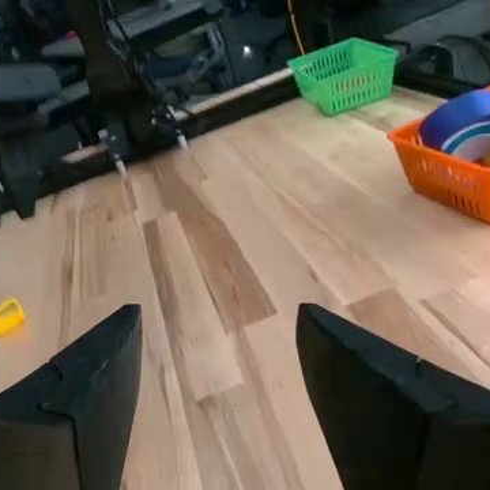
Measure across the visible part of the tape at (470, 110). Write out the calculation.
Actual span ≈ 2.9 cm
Edges: (452, 99), (466, 131)
Apparent span = √((466 - 452)² + (131 - 99)²) = 35 px
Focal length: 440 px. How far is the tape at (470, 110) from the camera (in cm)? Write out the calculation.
Distance = focal length · actual span / apparent span = 440 · 2.9 / 35 = 36.5 cm
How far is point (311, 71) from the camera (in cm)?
70.5
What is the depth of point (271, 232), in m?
0.432
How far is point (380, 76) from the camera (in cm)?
58.9
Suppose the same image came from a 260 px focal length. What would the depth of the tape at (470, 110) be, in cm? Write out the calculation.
Distance = focal length · actual span / apparent span = 260 · 2.9 / 35 = 21.5 cm
